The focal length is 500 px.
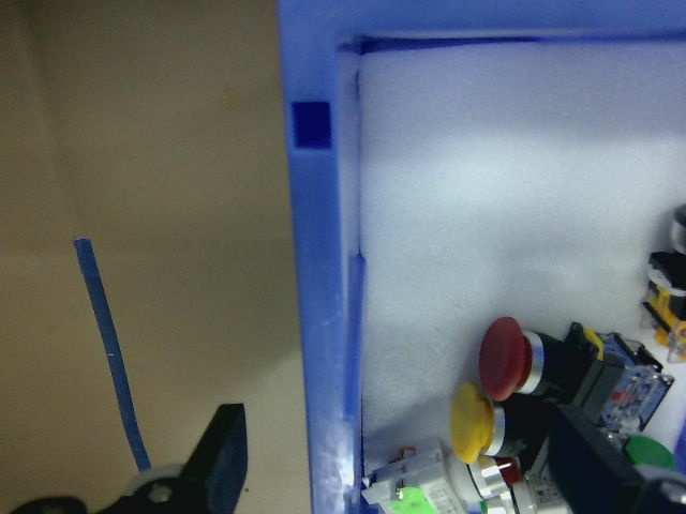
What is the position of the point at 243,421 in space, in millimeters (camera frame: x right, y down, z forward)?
(-30, 47, 142)

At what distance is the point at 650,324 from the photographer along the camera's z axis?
0.23m

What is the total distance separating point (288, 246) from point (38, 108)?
0.462 feet

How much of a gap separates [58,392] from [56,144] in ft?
0.52

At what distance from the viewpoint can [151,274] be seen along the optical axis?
276 mm

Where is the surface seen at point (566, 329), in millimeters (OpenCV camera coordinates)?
(106, 35, 241)

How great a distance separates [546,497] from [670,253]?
130mm

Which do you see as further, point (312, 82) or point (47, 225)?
point (47, 225)

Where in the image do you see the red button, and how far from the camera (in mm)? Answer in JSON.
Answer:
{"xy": [504, 360], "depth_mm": 220}

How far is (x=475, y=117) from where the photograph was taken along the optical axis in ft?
0.69

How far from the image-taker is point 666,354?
232 mm

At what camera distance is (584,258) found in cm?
22.8

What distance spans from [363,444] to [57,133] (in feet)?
0.76

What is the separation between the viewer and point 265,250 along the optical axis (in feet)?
0.88

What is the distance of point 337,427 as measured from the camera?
0.462 feet

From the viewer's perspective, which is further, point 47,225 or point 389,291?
point 47,225

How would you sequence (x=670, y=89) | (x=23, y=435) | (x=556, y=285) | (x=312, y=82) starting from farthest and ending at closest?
(x=23, y=435)
(x=556, y=285)
(x=670, y=89)
(x=312, y=82)

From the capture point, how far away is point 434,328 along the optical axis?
0.25 meters
